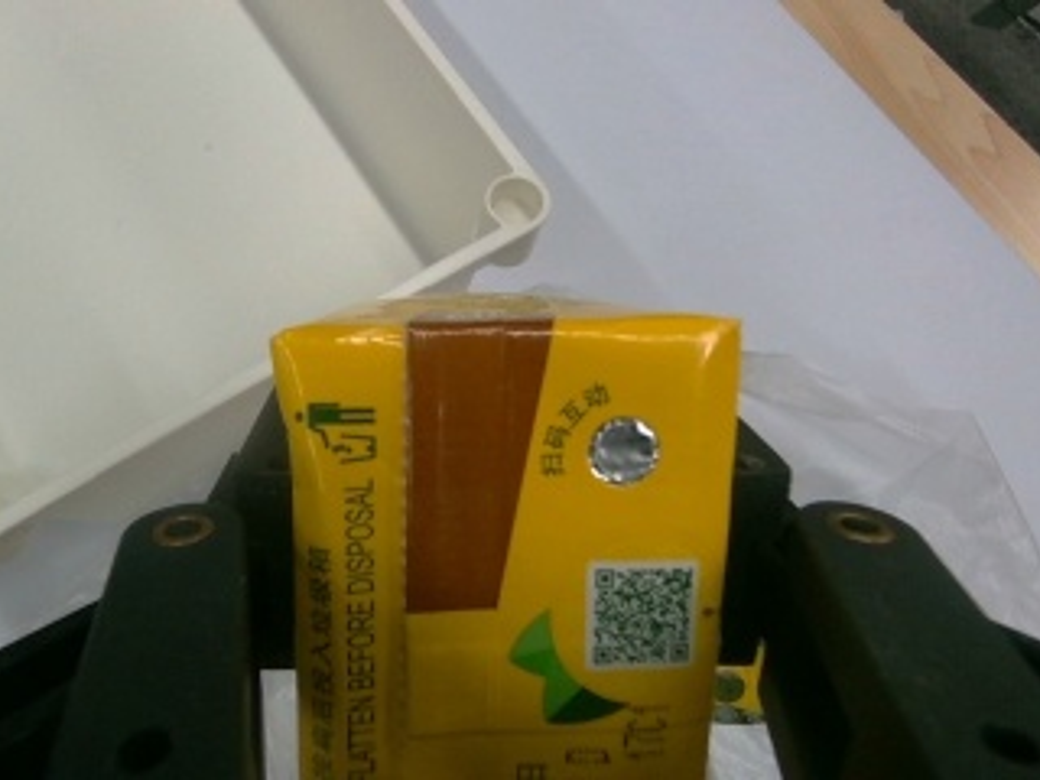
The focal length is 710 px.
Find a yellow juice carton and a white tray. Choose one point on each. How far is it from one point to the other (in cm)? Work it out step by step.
Yellow juice carton: at (511, 420), depth ≈ 7.0 cm
White tray: at (108, 183), depth ≈ 28.7 cm
Difference in the image plane ≈ 16.7 cm
Depth difference = 28.7 - 7.0 = 21.7 cm
Straight-line distance = √(difference in the image plane² + depth difference²) = √(16.7² + 21.7²) = 27.4 cm
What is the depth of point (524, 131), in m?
0.307
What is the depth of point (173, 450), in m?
0.192
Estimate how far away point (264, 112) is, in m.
0.299
